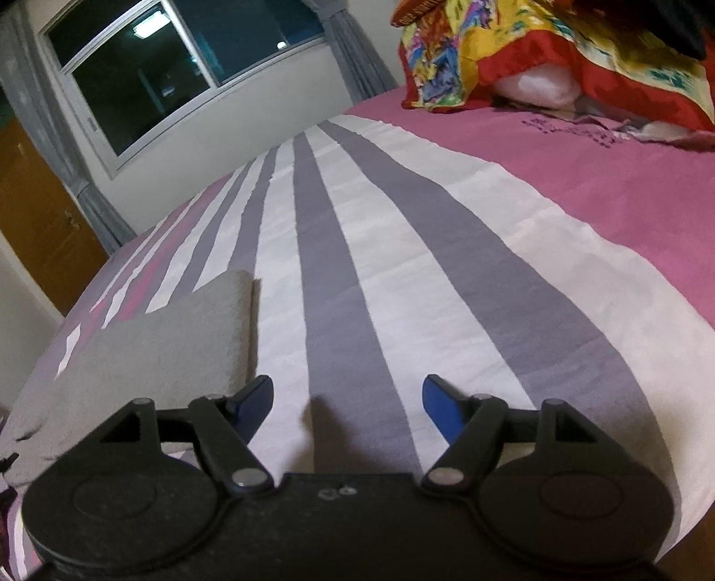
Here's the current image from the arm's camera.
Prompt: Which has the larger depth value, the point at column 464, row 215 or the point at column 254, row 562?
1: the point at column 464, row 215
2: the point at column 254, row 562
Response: 1

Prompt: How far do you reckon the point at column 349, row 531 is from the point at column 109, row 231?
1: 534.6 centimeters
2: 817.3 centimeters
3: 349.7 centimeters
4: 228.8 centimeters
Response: 4

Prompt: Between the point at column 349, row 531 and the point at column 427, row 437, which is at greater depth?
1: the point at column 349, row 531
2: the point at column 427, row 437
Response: 2

